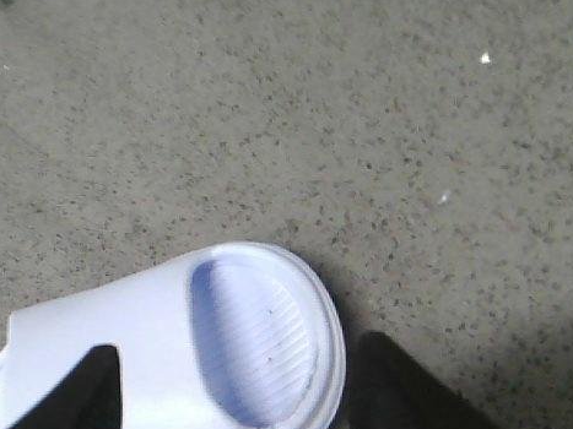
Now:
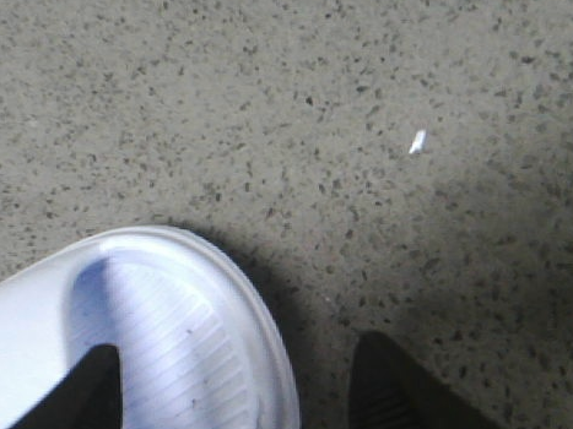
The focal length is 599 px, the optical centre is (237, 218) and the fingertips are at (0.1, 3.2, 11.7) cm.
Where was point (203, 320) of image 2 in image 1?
[281, 302]
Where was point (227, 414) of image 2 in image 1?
[293, 364]
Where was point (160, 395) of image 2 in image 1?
[246, 356]
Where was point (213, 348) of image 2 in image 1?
[286, 321]
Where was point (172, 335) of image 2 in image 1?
[257, 314]
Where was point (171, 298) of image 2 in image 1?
[259, 289]
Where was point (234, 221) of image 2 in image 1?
[307, 245]
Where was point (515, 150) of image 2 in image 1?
[512, 204]
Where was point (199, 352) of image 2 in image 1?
[276, 325]
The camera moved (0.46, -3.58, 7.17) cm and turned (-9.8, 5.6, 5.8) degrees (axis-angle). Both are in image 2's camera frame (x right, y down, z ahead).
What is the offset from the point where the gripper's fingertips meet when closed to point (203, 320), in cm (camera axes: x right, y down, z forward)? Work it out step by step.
Same point in image 1: (281, 302)
Lens distortion: small
Without the rotation = (281, 302) rotated by (9.8, -5.6, -5.8) degrees = (225, 197)
Shift in y = 197 - 320 = -123 px
Pixels from centre = 197 - 218 = -21 px
Depth = (focal length * move down - pixels from centre * move ahead) / shift = (599 * (-3.58) - (-21) * 7.17) / (-123) = (-2144.42 - (-150.57)) / (-123) = -1993.85 / (-123) = 16.2 cm
Right of the camera = (x - centre x) * depth / focal length = (203 - 237) * 16.2 / 599 = -0.9 cm
Down from the camera = (y - centre y) * depth / focal length = (320 - 218) * 16.2 / 599 = 2.8 cm
From the fingertips = (right, down, depth) - fingertips = (-0.9, 2.8, 16.2) - (0.1, 3.2, 11.7) = (-1.0, -0.4, 4.5) cm
If I closed now, would that point be between the fingertips? no
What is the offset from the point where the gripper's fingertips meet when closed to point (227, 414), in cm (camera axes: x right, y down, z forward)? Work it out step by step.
Same point in image 1: (293, 364)
Lens distortion: small
Without the rotation = (293, 364) rotated by (9.8, -5.6, -5.8) degrees = (242, 255)
Shift in y = 255 - 414 = -159 px
Pixels from centre = 255 - 218 = 37 px
Depth = (focal length * move down - pixels from centre * move ahead) / shift = (599 * (-3.58) - 37 * 7.17) / (-159) = (-2144.42 - 265.29) / (-159) = -2409.71 / (-159) = 15.2 cm
Right of the camera = (x - centre x) * depth / focal length = (227 - 237) * 15.2 / 599 = -0.3 cm
Down from the camera = (y - centre y) * depth / focal length = (414 - 218) * 15.2 / 599 = 5.0 cm
From the fingertips = (right, down, depth) - fingertips = (-0.3, 5.0, 15.2) - (0.1, 3.2, 11.7) = (-0.4, 1.8, 3.5) cm
If I closed now, would that point be between the fingertips? no
